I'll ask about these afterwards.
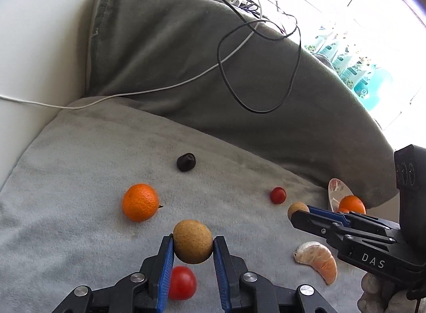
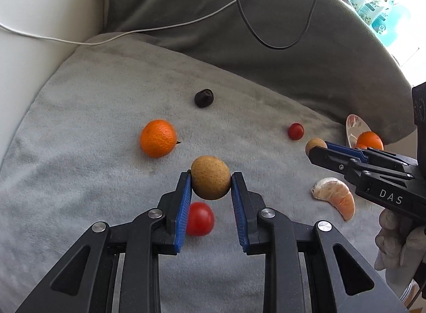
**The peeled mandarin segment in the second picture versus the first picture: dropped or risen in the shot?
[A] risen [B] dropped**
[A] risen

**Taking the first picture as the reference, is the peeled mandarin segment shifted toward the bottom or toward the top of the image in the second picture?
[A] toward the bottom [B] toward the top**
[B] toward the top

